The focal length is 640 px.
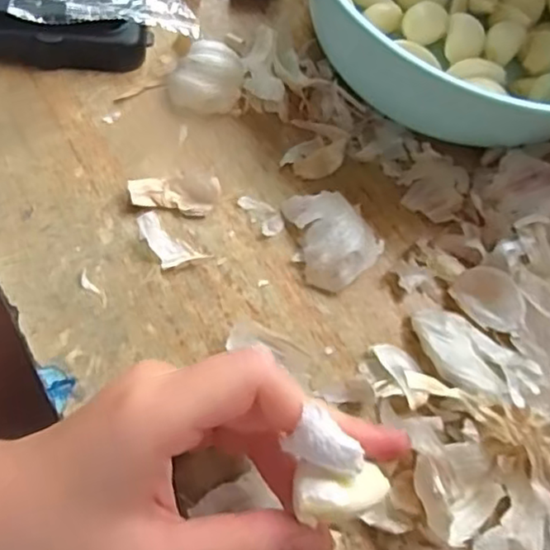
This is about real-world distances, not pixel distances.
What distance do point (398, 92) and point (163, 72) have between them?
11.9 centimetres

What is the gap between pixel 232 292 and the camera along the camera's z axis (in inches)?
11.80

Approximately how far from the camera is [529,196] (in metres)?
0.32

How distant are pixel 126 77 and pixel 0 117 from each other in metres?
0.07

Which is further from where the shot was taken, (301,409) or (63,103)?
(63,103)

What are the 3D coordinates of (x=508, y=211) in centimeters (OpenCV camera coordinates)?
(10.5, -3.3, 32.1)

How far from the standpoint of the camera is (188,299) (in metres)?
0.29

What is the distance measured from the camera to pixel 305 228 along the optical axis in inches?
12.12

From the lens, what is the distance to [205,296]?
296mm

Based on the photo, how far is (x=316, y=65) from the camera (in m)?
0.34

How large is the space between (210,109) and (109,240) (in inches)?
3.44

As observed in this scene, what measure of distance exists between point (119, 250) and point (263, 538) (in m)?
0.14

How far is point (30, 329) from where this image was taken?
27.1cm

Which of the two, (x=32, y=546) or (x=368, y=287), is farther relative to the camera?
(x=368, y=287)

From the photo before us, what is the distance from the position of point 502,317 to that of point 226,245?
123 mm

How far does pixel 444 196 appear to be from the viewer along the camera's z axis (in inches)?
12.89

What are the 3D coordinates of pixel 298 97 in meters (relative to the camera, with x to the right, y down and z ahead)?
(0.011, -0.096, 0.335)

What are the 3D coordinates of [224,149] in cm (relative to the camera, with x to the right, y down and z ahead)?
(-2.7, -6.6, 32.2)

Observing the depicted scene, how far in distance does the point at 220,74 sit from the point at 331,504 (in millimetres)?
198

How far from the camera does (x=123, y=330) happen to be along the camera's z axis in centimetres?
28.2
